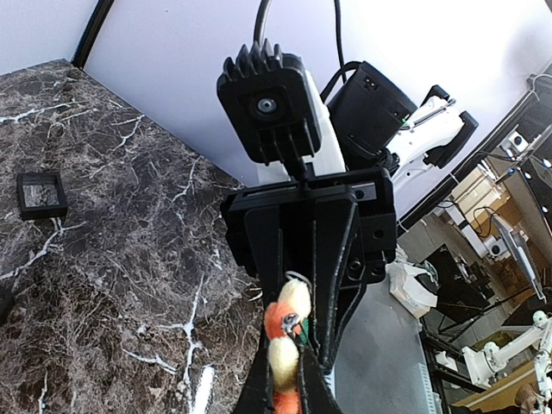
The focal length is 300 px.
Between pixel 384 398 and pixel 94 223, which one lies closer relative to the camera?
pixel 94 223

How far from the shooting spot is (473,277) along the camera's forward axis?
306.4 cm

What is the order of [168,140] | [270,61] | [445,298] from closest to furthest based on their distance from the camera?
[270,61] → [168,140] → [445,298]

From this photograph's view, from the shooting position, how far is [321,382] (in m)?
0.069

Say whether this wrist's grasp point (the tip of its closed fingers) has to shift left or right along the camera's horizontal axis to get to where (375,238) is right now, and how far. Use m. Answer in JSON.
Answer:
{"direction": "right", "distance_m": 0.058}

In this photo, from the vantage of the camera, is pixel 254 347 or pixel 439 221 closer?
pixel 254 347

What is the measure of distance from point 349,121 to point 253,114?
11.3cm

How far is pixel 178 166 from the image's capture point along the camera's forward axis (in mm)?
597

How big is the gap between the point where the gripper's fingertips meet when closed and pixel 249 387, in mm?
25

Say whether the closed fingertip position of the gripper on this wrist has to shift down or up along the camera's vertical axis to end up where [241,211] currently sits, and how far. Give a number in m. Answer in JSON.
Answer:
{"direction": "up", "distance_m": 0.050}

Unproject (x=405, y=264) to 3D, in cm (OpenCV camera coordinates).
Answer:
(40.6, 18.0, 82.8)

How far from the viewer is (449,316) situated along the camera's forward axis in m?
2.850

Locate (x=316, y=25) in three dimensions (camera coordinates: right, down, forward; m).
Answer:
(0.095, -0.393, 0.562)

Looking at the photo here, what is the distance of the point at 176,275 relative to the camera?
0.414 m

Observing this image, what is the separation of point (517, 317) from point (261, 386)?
9.801 feet

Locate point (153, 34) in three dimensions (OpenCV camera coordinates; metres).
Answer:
(-0.292, -0.417, 0.600)

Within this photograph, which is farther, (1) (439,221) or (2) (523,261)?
(1) (439,221)

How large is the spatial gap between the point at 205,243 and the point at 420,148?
368mm

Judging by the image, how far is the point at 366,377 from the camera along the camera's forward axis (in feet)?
1.636

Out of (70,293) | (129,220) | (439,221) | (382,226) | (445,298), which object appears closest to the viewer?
(382,226)

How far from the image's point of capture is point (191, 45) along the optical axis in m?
0.610

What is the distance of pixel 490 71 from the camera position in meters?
0.548

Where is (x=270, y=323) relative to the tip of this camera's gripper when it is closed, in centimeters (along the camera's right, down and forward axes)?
(-0.3, -1.5, 0.1)

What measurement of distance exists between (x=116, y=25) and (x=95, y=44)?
0.085 metres

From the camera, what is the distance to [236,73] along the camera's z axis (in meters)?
0.105

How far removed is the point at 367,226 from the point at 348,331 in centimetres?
48.6

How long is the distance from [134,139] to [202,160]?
0.169m
